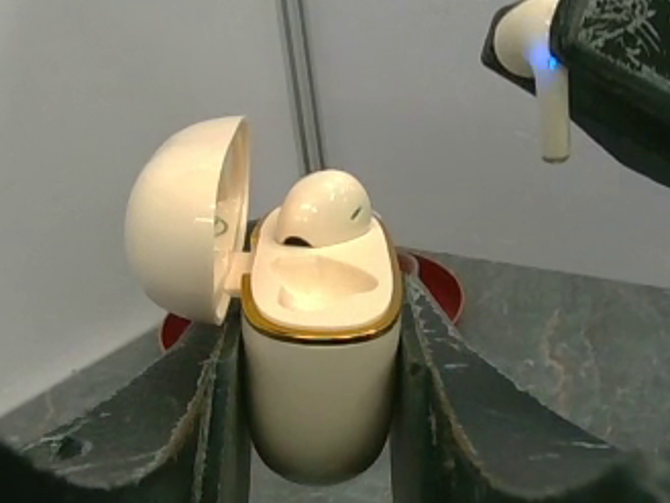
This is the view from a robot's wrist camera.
Query: Which way should a wrist camera swing, left or right, to re-center its view from the cream-white earbud located at (522, 33) to the lid?
Result: left
Query: If the cream-white earbud located at (522, 33) is pushed straight away from the lid, which way does the cream-white earbud located at (522, 33) slide in the image, left or right?
Result: right
